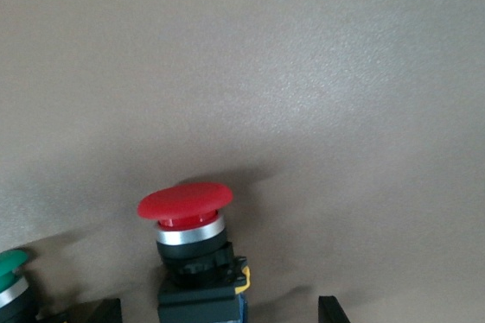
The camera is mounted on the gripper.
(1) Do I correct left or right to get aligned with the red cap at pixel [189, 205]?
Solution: That's left.
